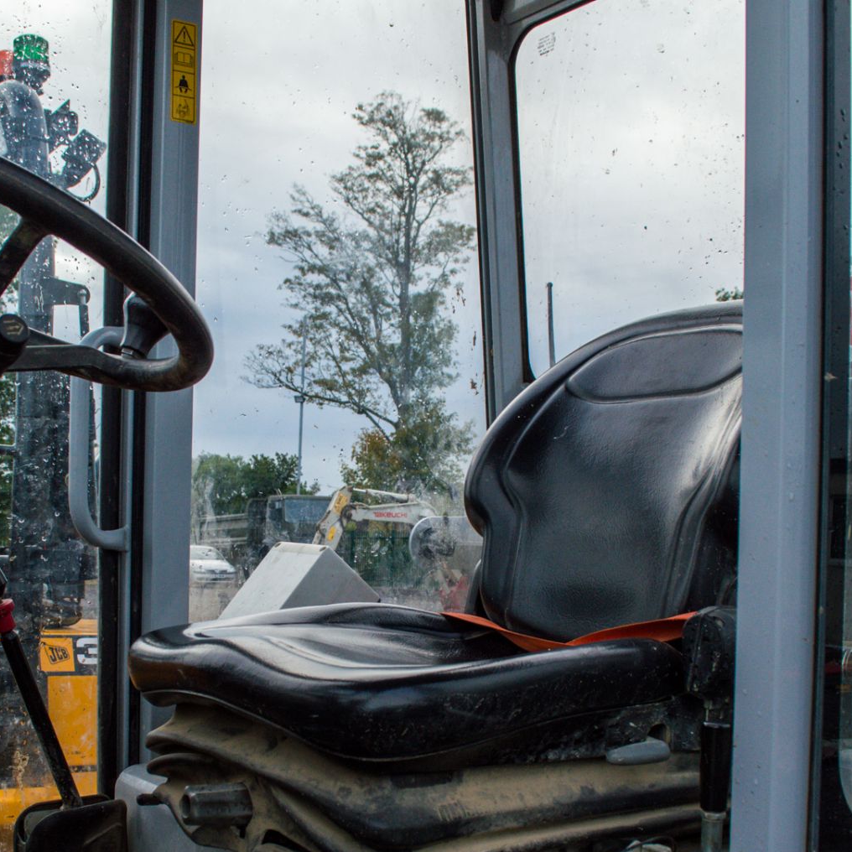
camera-to-seat cushion @ (408, 685) distance:
1.28 m
distance from camera to the control lever @ (711, 773):
1.22 m
nearer item, the steering wheel @ (25, 236) vs the seat backrest @ (616, 482):
the steering wheel
physical length of the seat cushion @ (408, 685):
0.45 m
